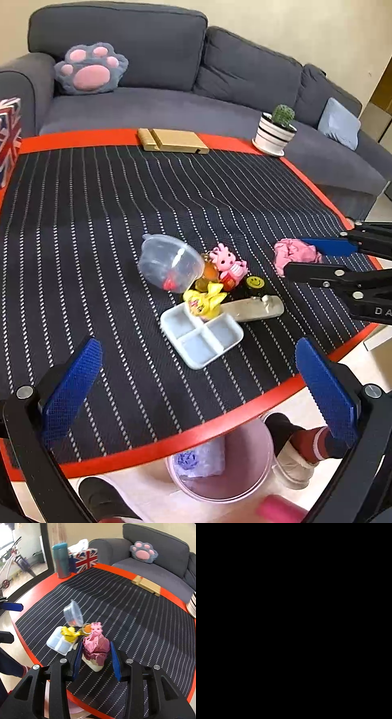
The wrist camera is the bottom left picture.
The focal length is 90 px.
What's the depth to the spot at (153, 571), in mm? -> approximately 560mm
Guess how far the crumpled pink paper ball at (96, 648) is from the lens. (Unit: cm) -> approximately 10.9cm
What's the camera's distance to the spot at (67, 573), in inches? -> approximately 13.9in
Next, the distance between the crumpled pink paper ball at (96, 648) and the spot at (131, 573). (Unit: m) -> approximately 0.445m
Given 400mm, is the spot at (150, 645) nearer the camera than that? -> yes
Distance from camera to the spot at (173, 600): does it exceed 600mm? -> no
